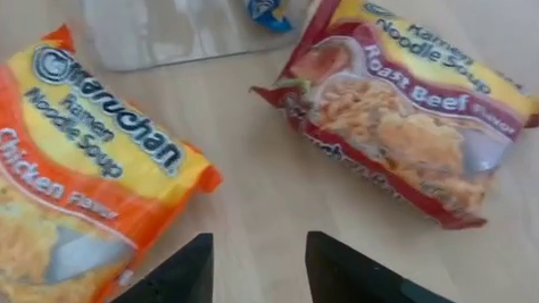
**Question:** Tell me the width of the red roast beef packet at x=404, y=102 in the real world. Report lengths in meters. Number only.
**Answer:** 0.119

**Question:** For this image, determine the depth of the orange chicken packet at x=51, y=170. Report lengths in meters. Number only.
**Answer:** 0.166

